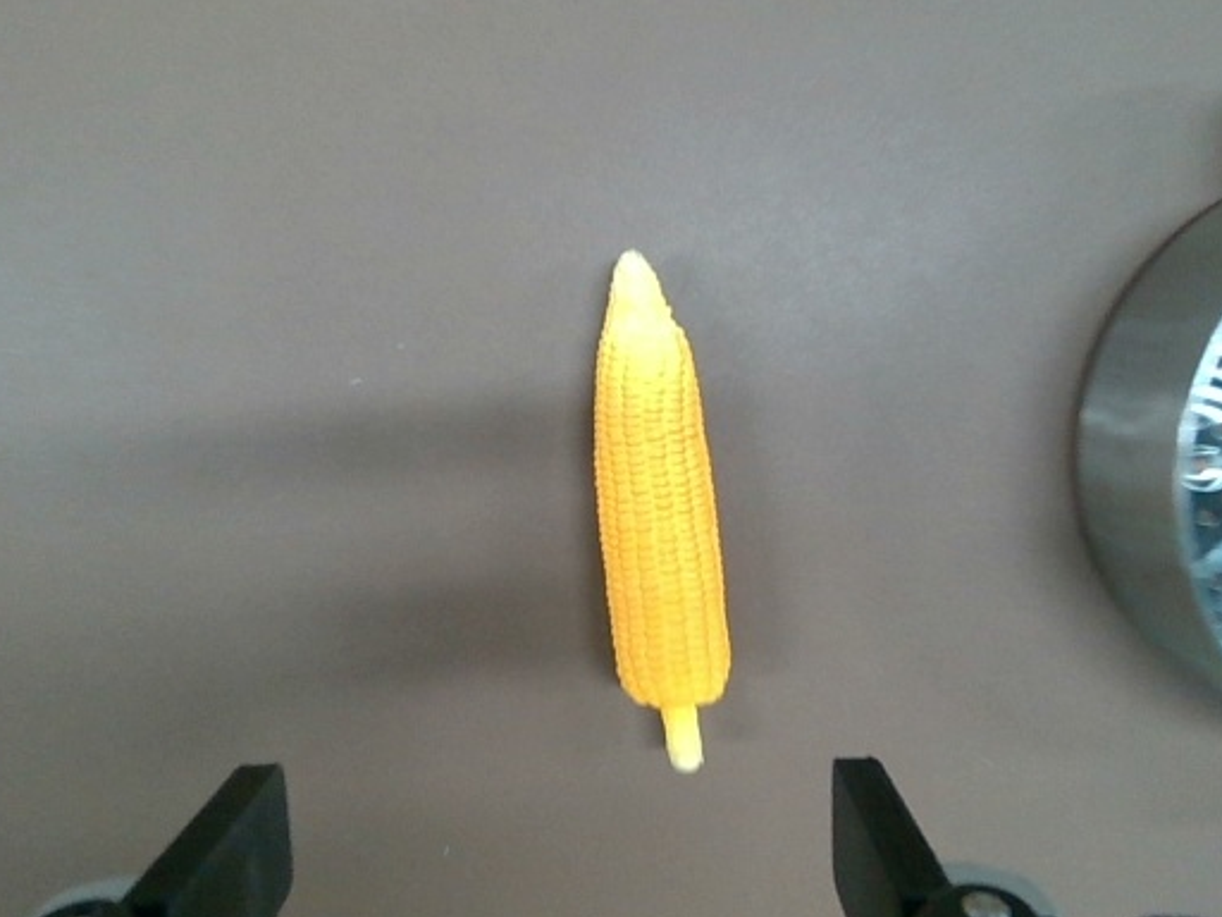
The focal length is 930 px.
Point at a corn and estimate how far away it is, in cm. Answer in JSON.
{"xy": [662, 564], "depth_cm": 35.6}
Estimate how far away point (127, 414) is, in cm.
39.1
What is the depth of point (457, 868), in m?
0.410
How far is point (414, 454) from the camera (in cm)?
39.1
